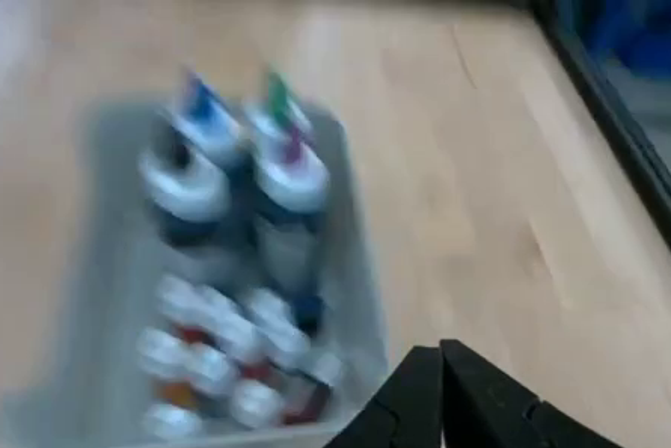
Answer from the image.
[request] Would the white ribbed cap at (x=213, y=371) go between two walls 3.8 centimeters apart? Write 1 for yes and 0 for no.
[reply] 1
